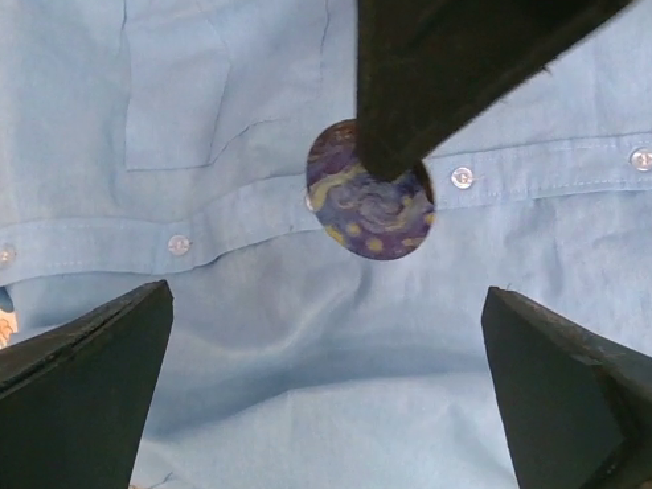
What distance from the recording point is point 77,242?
28.0 centimetres

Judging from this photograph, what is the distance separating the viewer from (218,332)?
25.9 centimetres

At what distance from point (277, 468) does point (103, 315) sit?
0.152m

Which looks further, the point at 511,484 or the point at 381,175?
the point at 511,484

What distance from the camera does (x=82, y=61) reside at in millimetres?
324

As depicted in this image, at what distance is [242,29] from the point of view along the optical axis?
0.318 m

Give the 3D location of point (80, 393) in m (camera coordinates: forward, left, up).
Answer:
(0.100, 0.043, -0.026)

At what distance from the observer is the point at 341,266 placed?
290 millimetres

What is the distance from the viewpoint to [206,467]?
0.754 feet

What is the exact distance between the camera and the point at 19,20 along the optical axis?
1.026 ft

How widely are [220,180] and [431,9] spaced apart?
7.52 inches

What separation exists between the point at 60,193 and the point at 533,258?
0.807 ft

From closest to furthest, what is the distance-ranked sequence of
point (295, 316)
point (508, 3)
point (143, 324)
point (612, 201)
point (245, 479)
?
point (508, 3), point (143, 324), point (245, 479), point (295, 316), point (612, 201)

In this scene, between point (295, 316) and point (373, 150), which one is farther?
point (295, 316)

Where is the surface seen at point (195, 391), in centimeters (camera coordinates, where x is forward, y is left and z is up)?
(24.3, 5.6, -6.3)

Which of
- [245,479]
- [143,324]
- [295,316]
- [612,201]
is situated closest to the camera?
[143,324]

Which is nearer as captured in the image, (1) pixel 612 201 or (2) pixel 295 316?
(2) pixel 295 316

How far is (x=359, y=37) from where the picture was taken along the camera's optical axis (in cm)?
13.6

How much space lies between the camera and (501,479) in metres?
0.292

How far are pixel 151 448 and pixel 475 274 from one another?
0.183m

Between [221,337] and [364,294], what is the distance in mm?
76

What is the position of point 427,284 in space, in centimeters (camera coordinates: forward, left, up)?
(30.5, -5.5, -2.1)

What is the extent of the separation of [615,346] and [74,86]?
12.06 inches
